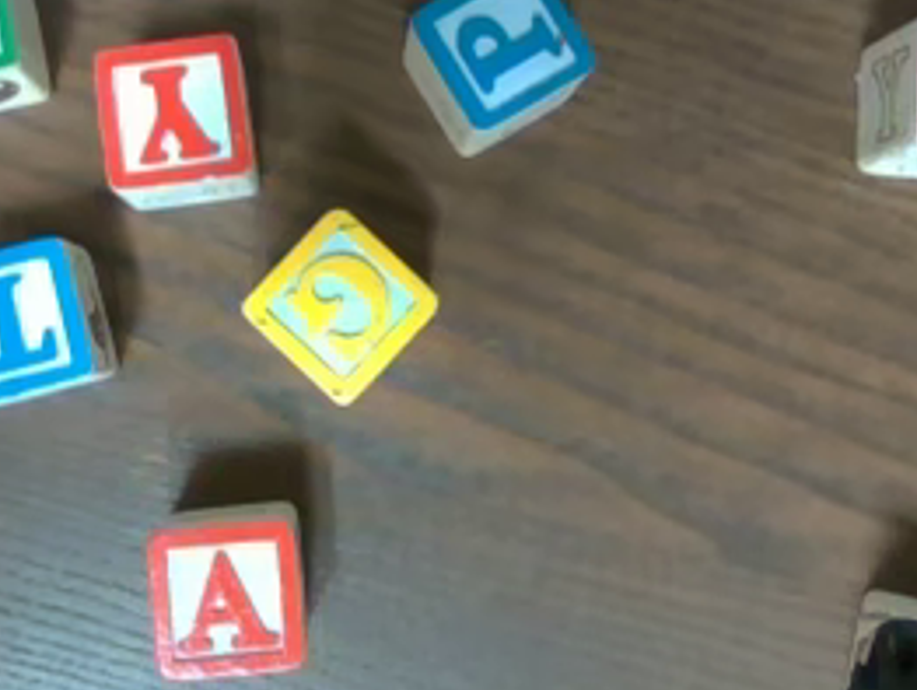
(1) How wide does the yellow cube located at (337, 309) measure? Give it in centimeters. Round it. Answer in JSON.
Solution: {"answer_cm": 3}
